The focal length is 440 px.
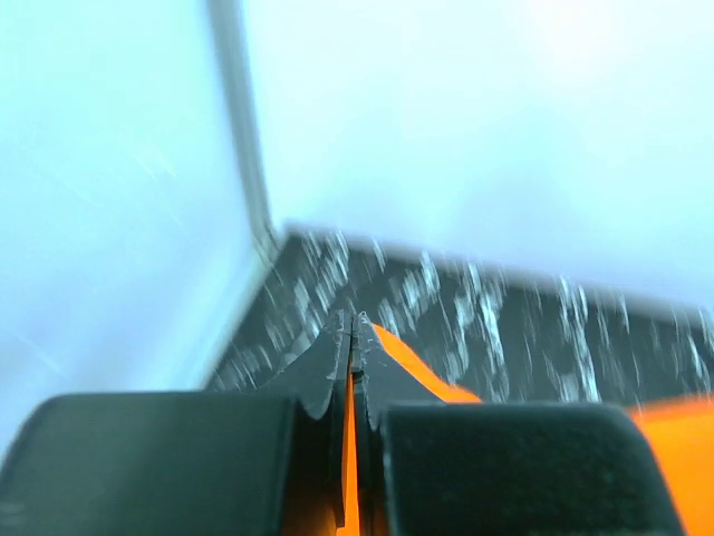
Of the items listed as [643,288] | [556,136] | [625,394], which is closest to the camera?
[556,136]

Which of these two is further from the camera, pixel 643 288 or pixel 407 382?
pixel 643 288

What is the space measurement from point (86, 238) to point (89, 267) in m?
0.030

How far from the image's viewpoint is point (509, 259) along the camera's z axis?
0.710 m

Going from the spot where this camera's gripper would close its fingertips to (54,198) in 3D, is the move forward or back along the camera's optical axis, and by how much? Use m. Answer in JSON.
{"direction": "forward", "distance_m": 0.207}

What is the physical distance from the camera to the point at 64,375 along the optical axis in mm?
412

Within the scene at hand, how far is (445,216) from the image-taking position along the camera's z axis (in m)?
0.676

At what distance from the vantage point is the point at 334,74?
551 millimetres

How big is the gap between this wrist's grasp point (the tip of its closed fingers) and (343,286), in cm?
57.3

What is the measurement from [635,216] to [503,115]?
237 mm

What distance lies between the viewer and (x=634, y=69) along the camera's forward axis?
458 millimetres

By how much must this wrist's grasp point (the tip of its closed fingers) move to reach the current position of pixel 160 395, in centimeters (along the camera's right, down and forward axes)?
(-1.4, -0.9, -11.5)

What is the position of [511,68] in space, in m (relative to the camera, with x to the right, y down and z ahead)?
(0.173, -0.231, 0.490)

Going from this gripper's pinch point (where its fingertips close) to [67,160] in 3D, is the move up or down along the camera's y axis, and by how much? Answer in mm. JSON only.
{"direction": "up", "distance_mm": 113}

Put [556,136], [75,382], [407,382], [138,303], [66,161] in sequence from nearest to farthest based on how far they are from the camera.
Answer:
[407,382], [66,161], [75,382], [138,303], [556,136]

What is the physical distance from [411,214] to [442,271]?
125 millimetres

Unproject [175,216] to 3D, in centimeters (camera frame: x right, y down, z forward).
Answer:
(-22.3, -6.8, 52.8)

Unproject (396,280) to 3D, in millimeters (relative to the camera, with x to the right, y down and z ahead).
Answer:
(64, 15, 735)

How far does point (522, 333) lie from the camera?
26.58 inches

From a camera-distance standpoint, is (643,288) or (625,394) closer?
(625,394)

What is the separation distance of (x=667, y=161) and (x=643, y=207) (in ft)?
0.236

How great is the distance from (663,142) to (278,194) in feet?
1.795

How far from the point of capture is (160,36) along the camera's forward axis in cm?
42.9

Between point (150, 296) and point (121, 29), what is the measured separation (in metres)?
0.281

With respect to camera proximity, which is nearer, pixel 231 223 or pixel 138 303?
pixel 138 303

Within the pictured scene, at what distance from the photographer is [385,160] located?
0.628 metres

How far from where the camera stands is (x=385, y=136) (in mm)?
600
